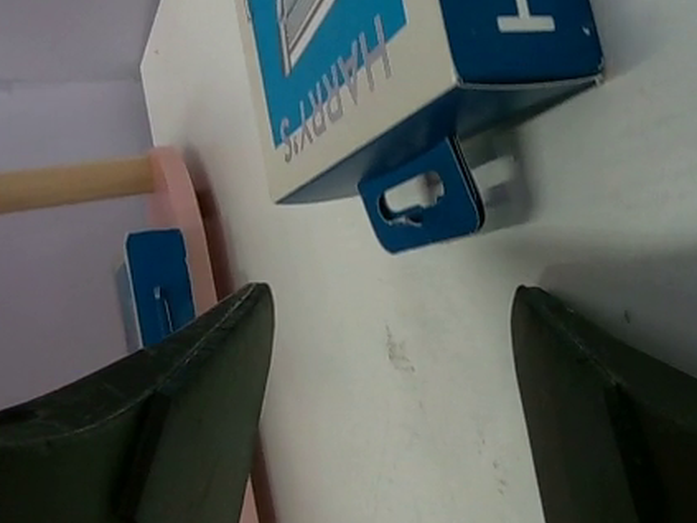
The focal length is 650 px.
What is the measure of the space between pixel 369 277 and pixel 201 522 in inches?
5.25

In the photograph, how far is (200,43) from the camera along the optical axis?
0.410m

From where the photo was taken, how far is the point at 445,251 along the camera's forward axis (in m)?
0.180

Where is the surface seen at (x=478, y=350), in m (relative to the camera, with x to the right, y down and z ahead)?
(0.035, 0.024, 0.174)

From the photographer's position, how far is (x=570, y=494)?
0.101 meters

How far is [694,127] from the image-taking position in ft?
0.332

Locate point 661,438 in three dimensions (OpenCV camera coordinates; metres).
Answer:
(0.032, 0.018, 0.065)

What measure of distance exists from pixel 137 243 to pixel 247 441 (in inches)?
11.08

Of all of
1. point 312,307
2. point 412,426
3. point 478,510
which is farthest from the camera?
point 312,307

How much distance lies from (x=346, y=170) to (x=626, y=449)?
0.103 meters

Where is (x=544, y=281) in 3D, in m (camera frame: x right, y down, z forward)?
(0.044, 0.004, 0.144)

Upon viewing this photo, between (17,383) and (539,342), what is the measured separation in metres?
0.637

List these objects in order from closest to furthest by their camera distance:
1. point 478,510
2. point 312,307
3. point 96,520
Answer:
point 96,520 < point 478,510 < point 312,307

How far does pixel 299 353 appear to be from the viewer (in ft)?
1.067

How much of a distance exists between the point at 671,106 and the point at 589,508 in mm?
65

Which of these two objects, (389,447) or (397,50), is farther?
(389,447)

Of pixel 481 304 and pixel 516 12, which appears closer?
pixel 516 12

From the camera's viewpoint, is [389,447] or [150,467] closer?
[150,467]

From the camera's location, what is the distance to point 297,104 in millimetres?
173

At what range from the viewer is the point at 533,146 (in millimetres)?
138

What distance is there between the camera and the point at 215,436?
0.366 ft

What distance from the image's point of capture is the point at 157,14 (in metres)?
0.527

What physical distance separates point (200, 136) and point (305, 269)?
204 millimetres
